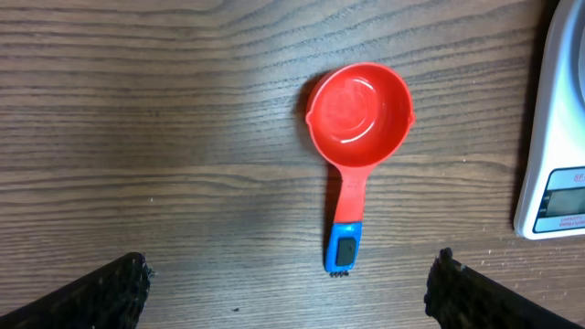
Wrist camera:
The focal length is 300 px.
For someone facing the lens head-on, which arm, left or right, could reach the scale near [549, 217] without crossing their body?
left
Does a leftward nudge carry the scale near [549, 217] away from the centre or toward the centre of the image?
toward the centre
